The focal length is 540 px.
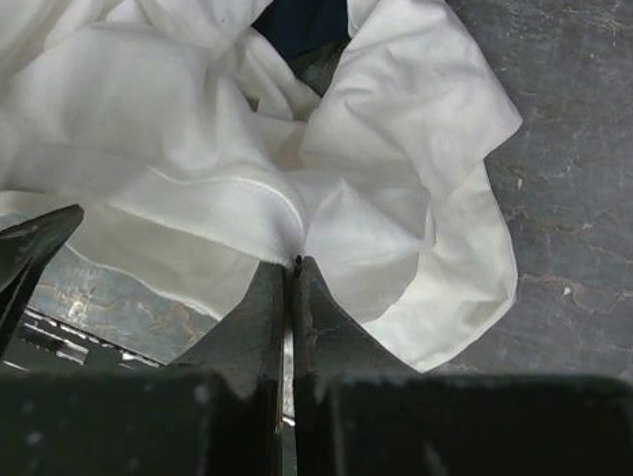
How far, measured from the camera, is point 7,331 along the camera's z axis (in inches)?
8.12

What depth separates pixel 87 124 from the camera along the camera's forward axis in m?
0.215

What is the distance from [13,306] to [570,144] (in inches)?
12.95

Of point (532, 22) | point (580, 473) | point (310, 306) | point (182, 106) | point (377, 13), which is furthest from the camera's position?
point (532, 22)

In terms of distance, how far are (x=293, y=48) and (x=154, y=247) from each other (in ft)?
0.453

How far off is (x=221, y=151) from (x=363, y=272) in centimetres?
8.0

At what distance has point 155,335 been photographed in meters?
0.353

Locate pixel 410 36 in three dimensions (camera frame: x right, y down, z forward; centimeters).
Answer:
(5.1, -11.0, 28.8)

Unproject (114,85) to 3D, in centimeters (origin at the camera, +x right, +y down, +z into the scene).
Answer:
(-8.3, -6.2, 21.4)

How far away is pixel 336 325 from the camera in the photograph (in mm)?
97

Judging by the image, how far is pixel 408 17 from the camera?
288 mm

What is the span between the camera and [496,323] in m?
0.362

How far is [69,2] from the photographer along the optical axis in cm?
24.1

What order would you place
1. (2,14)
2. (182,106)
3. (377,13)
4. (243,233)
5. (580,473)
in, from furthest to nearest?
(377,13), (2,14), (182,106), (243,233), (580,473)

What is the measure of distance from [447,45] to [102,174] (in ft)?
0.654

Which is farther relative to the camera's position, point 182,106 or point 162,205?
point 182,106

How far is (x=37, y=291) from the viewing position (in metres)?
0.346

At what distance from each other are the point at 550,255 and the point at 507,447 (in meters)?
0.355

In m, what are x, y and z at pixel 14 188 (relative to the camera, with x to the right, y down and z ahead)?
(-0.129, -0.021, 0.221)

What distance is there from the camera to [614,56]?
1.122ft

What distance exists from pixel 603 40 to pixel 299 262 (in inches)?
12.04

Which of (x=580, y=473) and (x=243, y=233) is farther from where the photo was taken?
(x=243, y=233)

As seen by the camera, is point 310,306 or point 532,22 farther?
point 532,22
